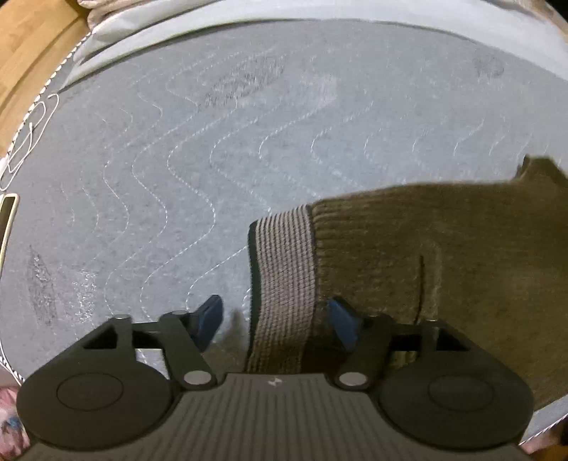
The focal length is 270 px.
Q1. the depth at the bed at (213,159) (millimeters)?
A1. 272 millimeters

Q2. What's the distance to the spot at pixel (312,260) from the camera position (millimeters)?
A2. 158 millimeters

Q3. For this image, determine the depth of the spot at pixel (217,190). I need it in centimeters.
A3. 25.8 centimeters

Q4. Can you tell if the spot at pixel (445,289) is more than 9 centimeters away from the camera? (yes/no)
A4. yes

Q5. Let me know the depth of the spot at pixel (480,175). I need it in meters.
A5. 0.232 meters

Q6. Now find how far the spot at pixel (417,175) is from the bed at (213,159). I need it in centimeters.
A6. 21.3 centimeters

